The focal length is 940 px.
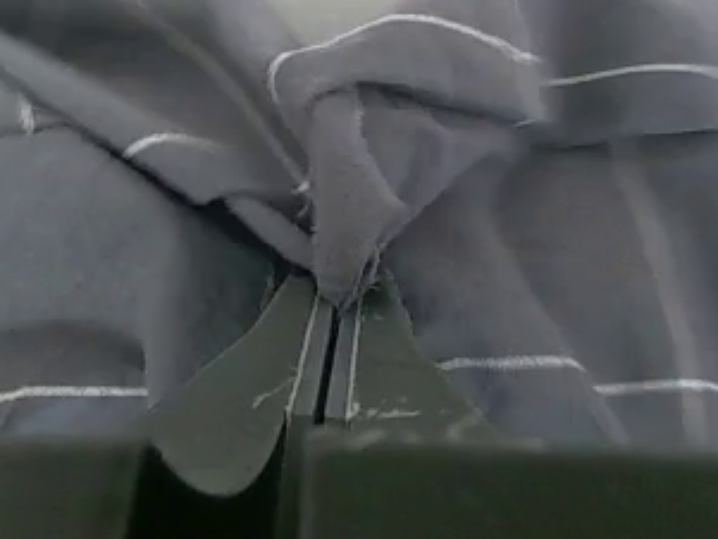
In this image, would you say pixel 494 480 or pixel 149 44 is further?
pixel 149 44

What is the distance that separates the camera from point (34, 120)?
0.667 feet

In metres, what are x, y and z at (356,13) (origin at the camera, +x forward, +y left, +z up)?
(0.270, 0.000, 0.076)

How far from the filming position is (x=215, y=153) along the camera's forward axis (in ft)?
0.660

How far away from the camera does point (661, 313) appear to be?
8.19 inches

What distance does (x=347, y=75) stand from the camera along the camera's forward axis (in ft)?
0.626

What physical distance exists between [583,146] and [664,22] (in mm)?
38

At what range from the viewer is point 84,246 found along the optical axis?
0.636 ft

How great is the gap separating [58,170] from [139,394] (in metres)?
0.053

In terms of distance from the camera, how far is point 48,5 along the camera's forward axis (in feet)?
0.724

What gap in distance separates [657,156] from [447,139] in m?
0.059

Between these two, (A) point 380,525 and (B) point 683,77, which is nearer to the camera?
(A) point 380,525

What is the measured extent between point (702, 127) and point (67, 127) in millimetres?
148

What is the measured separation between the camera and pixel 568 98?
0.225 metres

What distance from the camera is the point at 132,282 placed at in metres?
0.191

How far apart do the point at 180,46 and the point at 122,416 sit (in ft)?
0.292

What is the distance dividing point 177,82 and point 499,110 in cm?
7.5

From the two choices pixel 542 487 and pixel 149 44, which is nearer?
pixel 542 487

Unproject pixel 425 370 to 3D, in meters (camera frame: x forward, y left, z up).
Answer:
(0.097, -0.007, -0.010)

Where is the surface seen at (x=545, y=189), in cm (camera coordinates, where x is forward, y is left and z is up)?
(22.1, -4.5, 1.9)

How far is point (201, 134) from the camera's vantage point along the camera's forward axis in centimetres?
20.7
